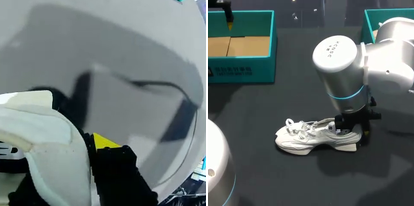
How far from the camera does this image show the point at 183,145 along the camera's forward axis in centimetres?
31.4

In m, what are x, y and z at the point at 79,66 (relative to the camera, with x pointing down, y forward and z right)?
(-0.051, 0.181, -0.032)

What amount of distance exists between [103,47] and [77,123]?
0.394ft

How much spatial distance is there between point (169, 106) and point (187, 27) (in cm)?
28.7

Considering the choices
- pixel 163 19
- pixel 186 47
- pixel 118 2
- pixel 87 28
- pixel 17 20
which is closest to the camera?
pixel 17 20

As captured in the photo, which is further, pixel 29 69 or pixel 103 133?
pixel 103 133

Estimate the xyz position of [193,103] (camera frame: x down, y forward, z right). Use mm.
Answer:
(12, 329, 260)

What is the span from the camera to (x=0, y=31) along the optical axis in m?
0.127

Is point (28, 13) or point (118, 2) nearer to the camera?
point (28, 13)

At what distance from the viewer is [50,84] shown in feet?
0.539

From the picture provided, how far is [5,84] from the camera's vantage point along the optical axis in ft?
0.451

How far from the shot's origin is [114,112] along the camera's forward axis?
208mm

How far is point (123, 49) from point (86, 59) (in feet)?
0.233

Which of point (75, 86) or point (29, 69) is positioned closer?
point (29, 69)

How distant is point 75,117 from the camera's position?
18.1cm

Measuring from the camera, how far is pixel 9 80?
0.140 metres

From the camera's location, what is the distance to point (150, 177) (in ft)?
0.851

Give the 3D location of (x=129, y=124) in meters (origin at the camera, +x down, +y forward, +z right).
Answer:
(0.036, 0.222, 0.045)

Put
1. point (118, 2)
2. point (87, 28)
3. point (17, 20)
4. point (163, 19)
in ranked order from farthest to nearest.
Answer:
point (163, 19), point (118, 2), point (87, 28), point (17, 20)

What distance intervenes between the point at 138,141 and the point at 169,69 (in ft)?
0.536

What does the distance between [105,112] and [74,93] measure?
5.5cm

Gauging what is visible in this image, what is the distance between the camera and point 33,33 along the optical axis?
0.149 m

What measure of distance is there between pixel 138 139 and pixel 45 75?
18.6 cm
